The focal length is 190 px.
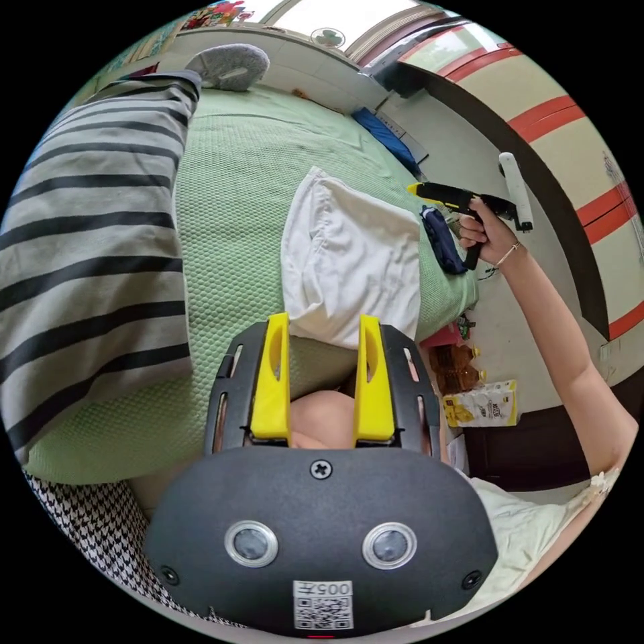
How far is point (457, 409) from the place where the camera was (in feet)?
3.89

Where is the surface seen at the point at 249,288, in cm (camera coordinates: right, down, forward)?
(-9.6, -4.9, 23.0)

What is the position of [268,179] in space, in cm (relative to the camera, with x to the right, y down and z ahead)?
(-10.8, -28.6, 29.1)

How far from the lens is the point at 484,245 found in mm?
242

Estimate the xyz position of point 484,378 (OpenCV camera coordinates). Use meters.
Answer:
(1.193, 0.380, 1.068)

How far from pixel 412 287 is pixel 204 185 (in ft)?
1.52

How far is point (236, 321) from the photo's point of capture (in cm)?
21.6

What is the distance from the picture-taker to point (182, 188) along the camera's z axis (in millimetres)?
195

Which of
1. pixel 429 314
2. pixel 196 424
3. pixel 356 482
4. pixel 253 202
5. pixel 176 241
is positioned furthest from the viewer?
pixel 429 314

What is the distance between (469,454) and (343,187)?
2428 millimetres

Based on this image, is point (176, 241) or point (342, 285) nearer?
point (176, 241)

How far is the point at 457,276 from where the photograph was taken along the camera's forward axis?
66.9 centimetres

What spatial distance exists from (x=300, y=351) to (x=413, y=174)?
158.8 centimetres

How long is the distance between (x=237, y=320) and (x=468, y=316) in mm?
1455

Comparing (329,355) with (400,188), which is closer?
(329,355)

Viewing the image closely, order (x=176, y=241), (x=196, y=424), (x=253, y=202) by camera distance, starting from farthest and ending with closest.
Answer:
(x=253, y=202) > (x=196, y=424) > (x=176, y=241)

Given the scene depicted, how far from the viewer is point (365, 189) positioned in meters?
0.45

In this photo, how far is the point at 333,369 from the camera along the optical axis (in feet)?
0.93

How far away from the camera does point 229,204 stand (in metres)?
0.24

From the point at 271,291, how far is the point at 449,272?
2.228 ft

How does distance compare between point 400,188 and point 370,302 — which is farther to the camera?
point 400,188

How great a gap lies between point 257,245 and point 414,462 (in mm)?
291

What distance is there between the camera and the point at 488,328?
3.356 feet
